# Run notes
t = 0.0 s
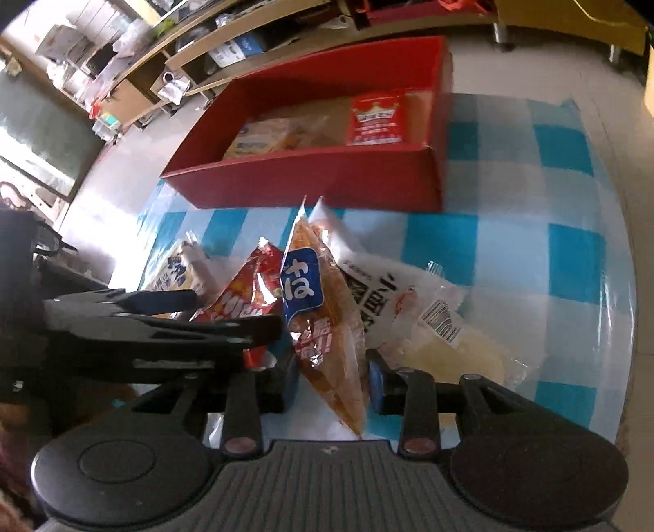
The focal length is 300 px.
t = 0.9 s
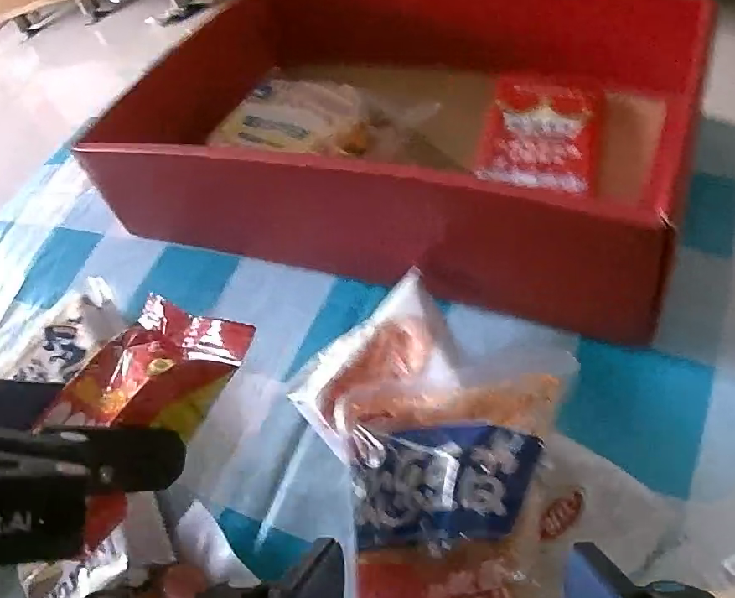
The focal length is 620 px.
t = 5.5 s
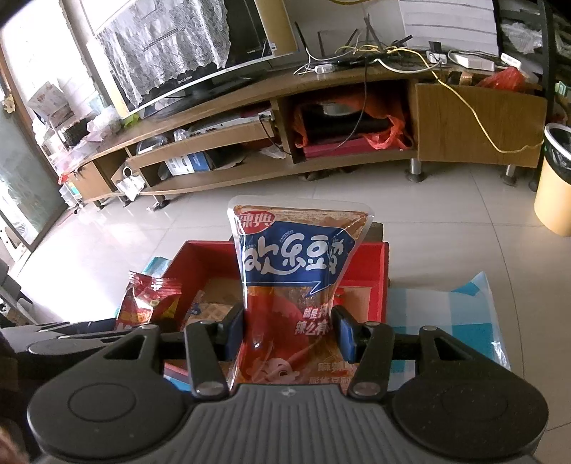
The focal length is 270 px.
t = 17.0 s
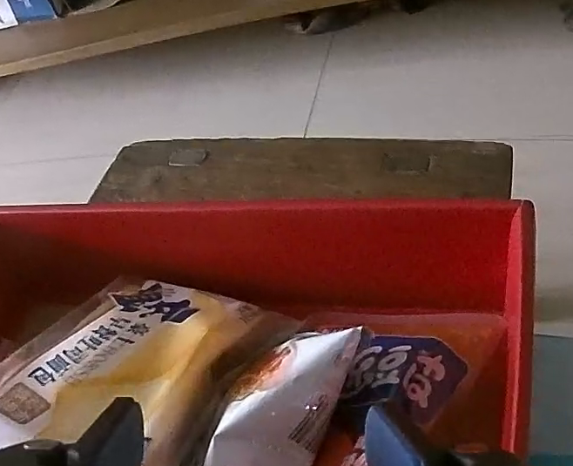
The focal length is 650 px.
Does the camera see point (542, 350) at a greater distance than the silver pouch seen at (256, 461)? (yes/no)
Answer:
Yes.
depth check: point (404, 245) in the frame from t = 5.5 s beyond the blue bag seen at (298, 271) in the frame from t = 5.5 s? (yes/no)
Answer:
Yes.
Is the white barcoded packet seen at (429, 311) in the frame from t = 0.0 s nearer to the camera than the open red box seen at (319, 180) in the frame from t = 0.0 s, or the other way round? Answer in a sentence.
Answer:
The white barcoded packet is the nearer one.
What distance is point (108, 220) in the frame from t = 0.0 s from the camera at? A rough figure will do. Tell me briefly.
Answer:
Looks like 1.21 meters.
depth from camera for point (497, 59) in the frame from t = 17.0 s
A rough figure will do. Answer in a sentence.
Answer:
The depth is 0.77 meters.
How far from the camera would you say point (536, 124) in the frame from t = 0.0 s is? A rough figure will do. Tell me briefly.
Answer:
Somewhere near 0.20 meters.
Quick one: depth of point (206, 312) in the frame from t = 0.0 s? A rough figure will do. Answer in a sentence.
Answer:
Its depth is about 0.24 meters.
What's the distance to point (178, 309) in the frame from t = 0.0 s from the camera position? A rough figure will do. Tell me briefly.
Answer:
About 0.23 meters from the camera.
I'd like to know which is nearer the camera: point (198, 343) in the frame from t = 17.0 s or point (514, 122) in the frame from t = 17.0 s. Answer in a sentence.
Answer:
Pretty sure it's point (198, 343) in the frame from t = 17.0 s.
